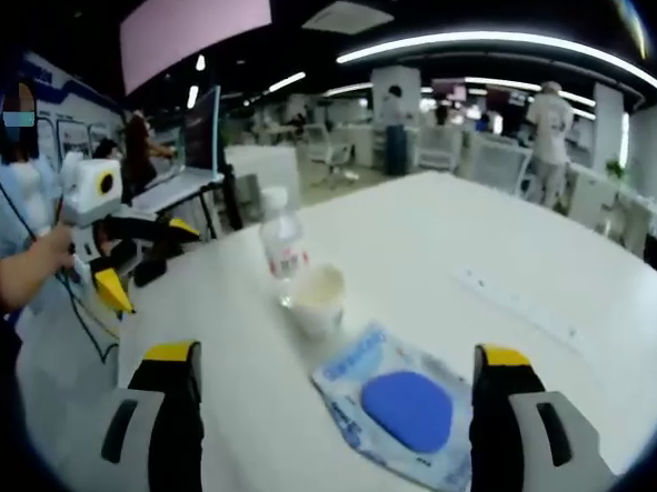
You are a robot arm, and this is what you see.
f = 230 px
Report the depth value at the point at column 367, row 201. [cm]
69.2 centimeters
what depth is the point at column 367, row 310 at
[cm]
33.2 centimeters
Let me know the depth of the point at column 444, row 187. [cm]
76.4 centimeters
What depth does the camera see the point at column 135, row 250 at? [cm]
119.1 centimeters
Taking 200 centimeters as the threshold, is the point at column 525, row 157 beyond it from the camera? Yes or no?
No
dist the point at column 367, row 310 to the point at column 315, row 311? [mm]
113 millimeters
